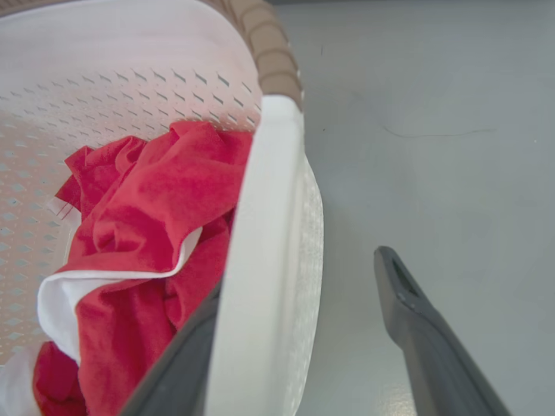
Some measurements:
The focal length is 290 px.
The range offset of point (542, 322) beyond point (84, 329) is 33 millimetres.
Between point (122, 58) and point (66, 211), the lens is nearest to point (122, 58).
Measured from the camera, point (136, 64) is 176 millimetres away.
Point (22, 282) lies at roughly 258 millimetres from the camera.
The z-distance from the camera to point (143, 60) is 173 millimetres.
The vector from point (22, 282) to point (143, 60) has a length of 216 millimetres.
